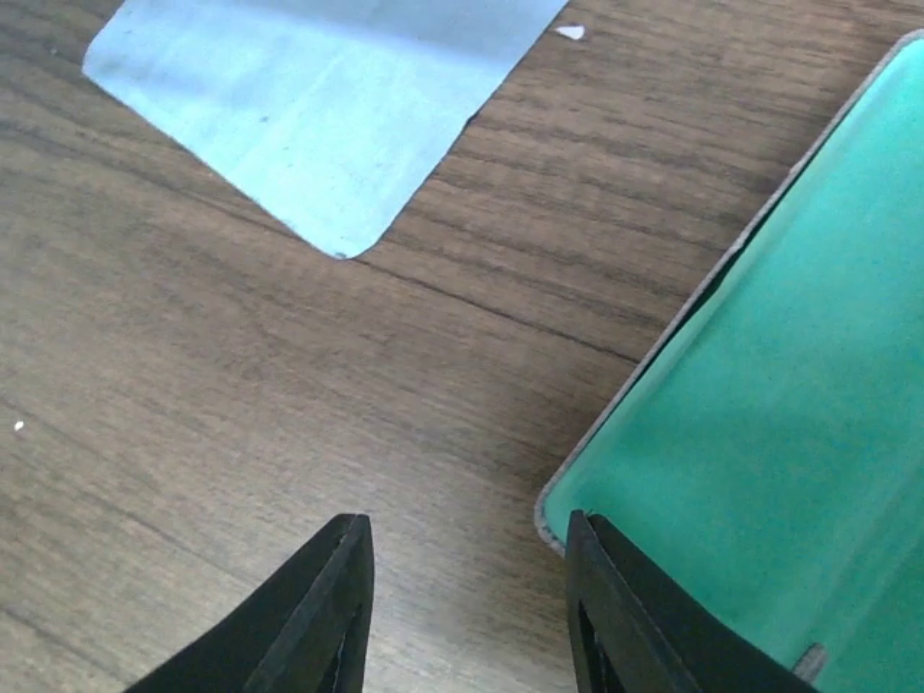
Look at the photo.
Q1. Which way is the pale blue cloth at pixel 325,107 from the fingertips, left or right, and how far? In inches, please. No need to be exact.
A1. Left 2 in

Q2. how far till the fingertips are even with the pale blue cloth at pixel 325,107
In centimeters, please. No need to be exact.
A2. 13 cm

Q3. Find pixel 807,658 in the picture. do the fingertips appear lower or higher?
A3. Higher

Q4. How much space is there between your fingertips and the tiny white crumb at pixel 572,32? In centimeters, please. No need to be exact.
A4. 16 cm

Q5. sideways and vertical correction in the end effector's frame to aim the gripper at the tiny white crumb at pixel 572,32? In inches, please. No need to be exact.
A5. Right 1 in, up 3 in

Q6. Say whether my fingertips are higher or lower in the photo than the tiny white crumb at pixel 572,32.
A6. Lower

